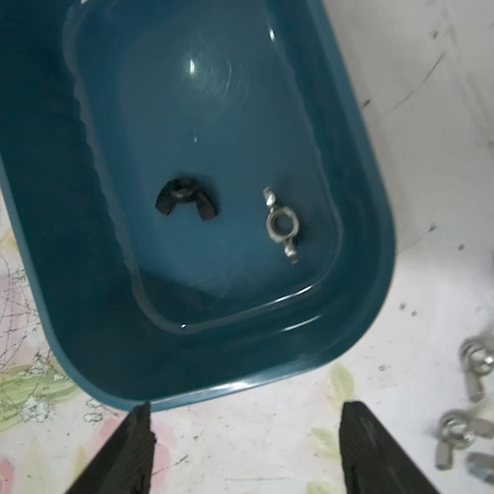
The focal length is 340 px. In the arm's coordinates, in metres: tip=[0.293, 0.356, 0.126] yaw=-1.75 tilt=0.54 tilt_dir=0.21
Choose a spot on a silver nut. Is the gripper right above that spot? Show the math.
Silver nut: at (281, 224)
Spot straight below the gripper: (268, 370)
Gap right in the image ~ -0.003 m
Gap up in the image ~ 0.057 m
Image right, in the arm's axes = (cos(yaw), sin(yaw)) = (cos(-1.75), sin(-1.75)) = (-0.178, -0.984)
Image up, in the arm's axes = (-sin(yaw), cos(yaw)) = (0.984, -0.178)
Move = gap right * image right + gap up * image up = -0.003 * (-0.178, -0.984) + 0.057 * (0.984, -0.178) = (0.057, -0.007) m
New position = tip + move = (0.293, 0.356) + (0.057, -0.007) = (0.350, 0.349) m
Length of the move = sqrt(0.057**2 + (-0.007)**2) = 0.057 m
Lined up (within 0.02 m)? 0.057 >= 0.02, so no
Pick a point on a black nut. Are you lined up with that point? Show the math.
Black nut: at (183, 186)
Spot straight below the gripper: (268, 370)
Gap right in the image ~ -0.062 m
Gap up in the image ~ 0.079 m
Image right, in the arm's axes = (cos(yaw), sin(yaw)) = (cos(-1.75), sin(-1.75)) = (-0.178, -0.984)
Image up, in the arm's axes = (-sin(yaw), cos(yaw)) = (0.984, -0.178)
Move = gap right * image right + gap up * image up = -0.062 * (-0.178, -0.984) + 0.079 * (0.984, -0.178) = (0.089, 0.047) m
New position = tip + move = (0.293, 0.356) + (0.089, 0.047) = (0.382, 0.403) m
Length of the move = sqrt(0.089**2 + 0.047**2) = 0.101 m
Lined up (within 0.02 m)? 0.101 >= 0.02, so no
